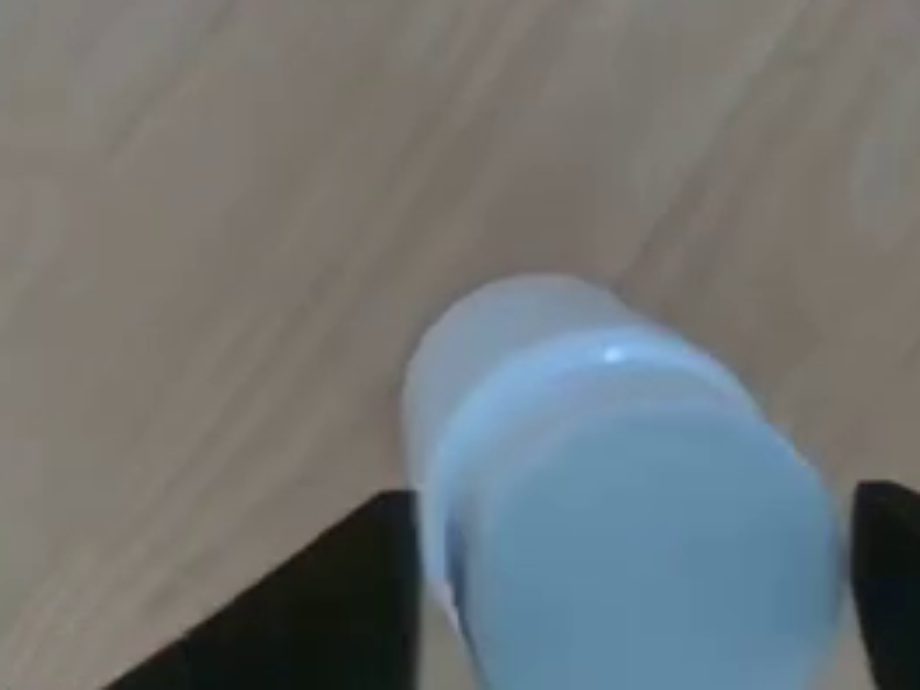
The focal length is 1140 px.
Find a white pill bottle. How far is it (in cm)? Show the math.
Position in the image: (620, 544)
Edges: (465, 639), (751, 397)
Apparent size = sqrt((751 - 465)**2 + (639 - 397)**2) = 375 px
Physical size ~ 3.2 cm
Depth = focal length * physical size / apparent size = 1140 * 3.2 / 375 = 9.7 cm
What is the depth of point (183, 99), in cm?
15.7
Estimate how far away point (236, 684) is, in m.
0.068
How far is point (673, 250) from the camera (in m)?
0.170
